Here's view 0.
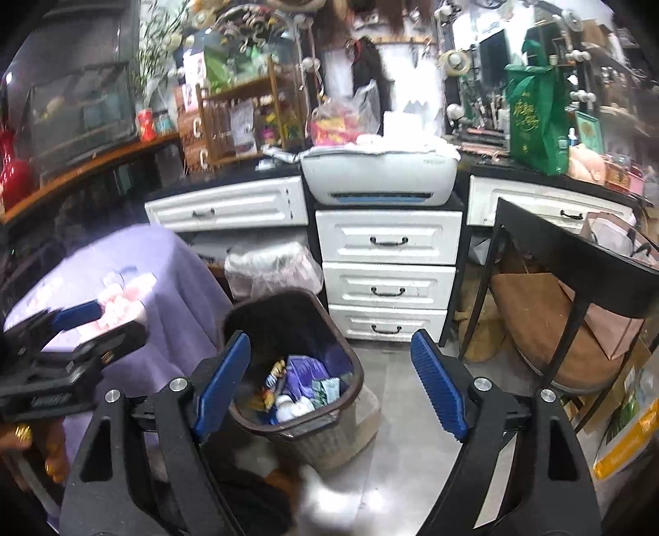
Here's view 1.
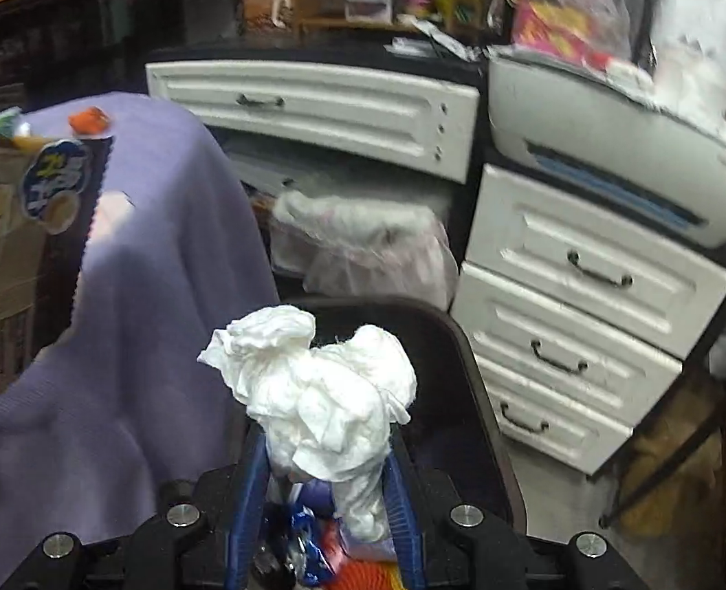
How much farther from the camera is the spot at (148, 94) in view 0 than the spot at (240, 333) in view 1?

815 millimetres

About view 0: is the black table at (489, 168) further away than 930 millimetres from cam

No

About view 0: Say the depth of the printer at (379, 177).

601 millimetres

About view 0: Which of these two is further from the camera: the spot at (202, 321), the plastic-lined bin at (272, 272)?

The plastic-lined bin at (272, 272)

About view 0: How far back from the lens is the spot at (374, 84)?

641 millimetres

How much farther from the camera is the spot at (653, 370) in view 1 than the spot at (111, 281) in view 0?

261 millimetres

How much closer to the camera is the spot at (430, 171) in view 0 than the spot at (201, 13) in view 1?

608 millimetres

